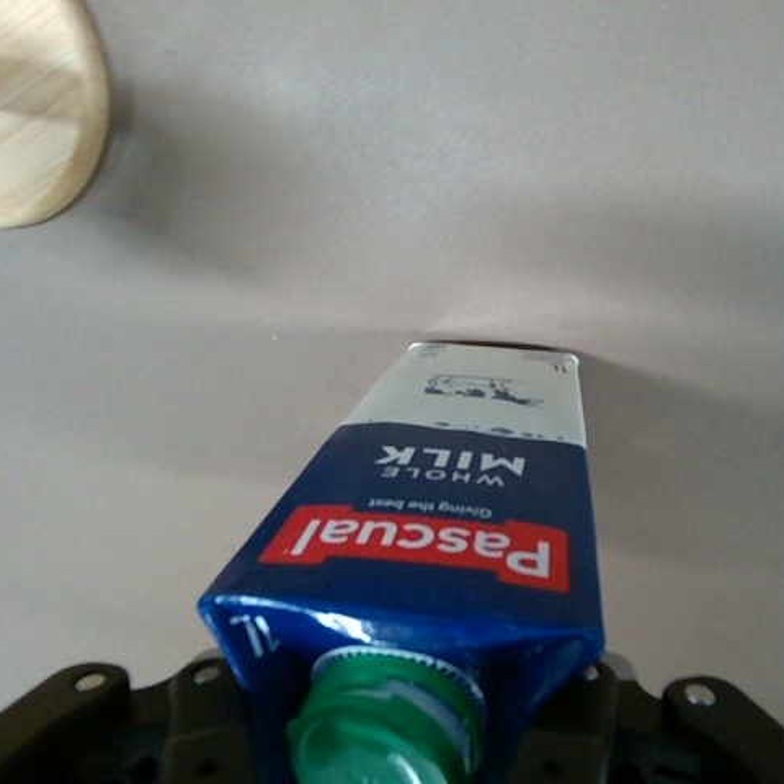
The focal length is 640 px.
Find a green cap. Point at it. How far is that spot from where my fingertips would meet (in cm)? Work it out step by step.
Where the fingertips would meet: pixel (430, 638), depth ≈ 16.4 cm
Green cap: pixel (391, 717), depth ≈ 9.5 cm
Forward = object depth - fingertip depth = 9.5 - 16.4 = -6.9 cm
Right of the fingertips ≈ -0.2 cm
Down from the fingertips ≈ -1.4 cm
Total distance = sqrt(forward^2 + right^2 + down^2) = sqrt((-6.9)^2 + (-0.2)^2 + (-1.4)^2) = 7.0 cm
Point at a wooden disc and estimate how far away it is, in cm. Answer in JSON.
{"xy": [25, 66], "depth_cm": 27.4}
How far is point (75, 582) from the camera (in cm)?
36.6
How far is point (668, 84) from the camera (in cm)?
25.4
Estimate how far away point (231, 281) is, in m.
0.30
